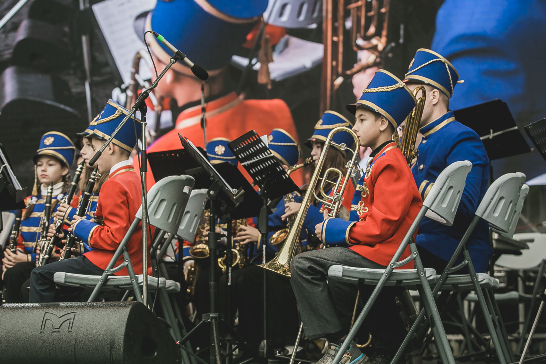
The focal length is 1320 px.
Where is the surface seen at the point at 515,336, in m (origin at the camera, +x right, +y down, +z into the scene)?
(2.17, 1.39, 11.79)

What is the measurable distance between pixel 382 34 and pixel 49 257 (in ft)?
14.6

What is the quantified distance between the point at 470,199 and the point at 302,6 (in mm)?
6326

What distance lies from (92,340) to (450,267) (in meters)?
1.88

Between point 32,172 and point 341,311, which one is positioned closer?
point 341,311

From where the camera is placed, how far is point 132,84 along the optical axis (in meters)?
13.8

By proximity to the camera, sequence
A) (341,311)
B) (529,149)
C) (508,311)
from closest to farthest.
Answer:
(341,311) → (529,149) → (508,311)

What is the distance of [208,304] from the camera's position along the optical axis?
10.3m

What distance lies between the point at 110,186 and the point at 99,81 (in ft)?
19.7

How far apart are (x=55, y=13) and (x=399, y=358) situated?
8668 mm

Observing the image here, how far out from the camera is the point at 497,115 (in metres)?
8.76

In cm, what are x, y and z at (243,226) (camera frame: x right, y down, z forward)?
(-23, 34, 1019)

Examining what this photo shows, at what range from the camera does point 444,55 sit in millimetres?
12396

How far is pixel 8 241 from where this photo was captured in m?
11.2

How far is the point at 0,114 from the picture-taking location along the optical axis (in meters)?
14.4

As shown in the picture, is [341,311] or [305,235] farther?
[305,235]

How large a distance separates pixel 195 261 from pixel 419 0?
3.58 metres

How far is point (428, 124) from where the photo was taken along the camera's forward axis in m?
7.88

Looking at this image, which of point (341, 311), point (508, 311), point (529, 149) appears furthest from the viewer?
point (508, 311)

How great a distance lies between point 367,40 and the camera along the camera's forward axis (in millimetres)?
12639

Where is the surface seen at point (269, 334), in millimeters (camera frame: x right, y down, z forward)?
(-22, 1094, 9464)

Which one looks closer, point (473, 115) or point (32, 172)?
point (473, 115)

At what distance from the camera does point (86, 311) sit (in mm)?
5966
